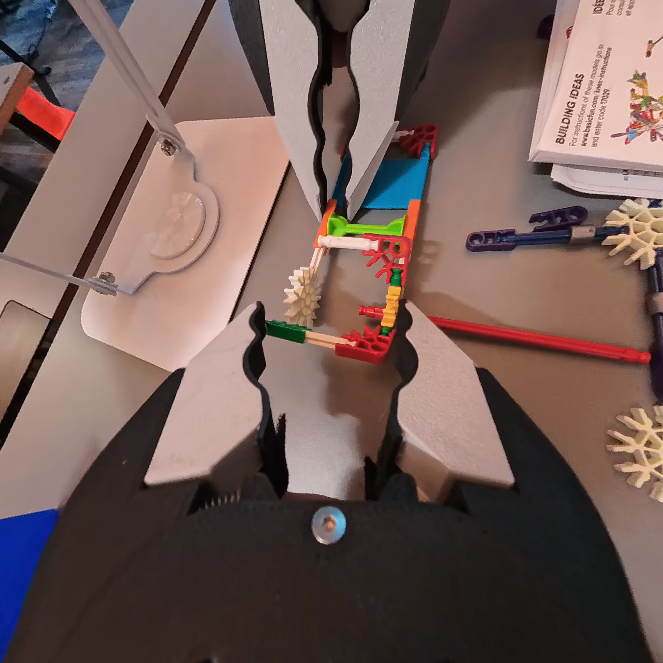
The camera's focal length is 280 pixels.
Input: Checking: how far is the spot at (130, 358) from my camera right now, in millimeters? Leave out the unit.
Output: 230
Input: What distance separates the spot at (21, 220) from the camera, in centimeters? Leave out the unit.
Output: 34.5
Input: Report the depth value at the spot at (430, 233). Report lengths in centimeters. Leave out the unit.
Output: 17.2
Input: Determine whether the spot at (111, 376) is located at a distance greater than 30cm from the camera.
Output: nope
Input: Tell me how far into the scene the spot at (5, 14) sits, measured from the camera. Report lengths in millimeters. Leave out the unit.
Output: 2961
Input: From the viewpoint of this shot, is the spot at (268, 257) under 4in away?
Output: nope
